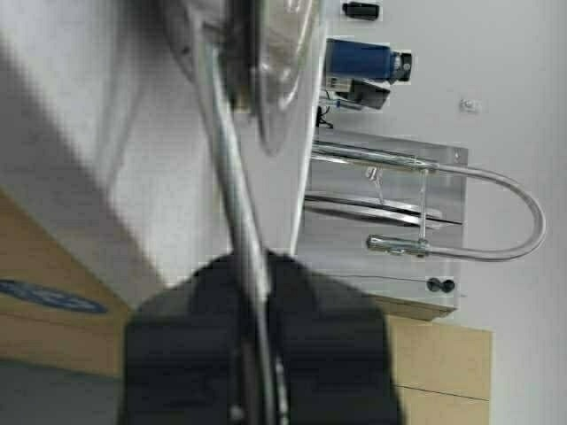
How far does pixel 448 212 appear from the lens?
3.273 m

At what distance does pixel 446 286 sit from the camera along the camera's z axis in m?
3.096

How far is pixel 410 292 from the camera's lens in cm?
313.1

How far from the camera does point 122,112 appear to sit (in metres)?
0.159

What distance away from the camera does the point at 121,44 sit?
0.481 ft

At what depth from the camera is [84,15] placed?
0.409ft

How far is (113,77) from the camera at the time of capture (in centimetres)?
14.7

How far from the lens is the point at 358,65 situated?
57.57 inches

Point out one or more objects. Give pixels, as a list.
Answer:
- curved steel faucet (496, 213)
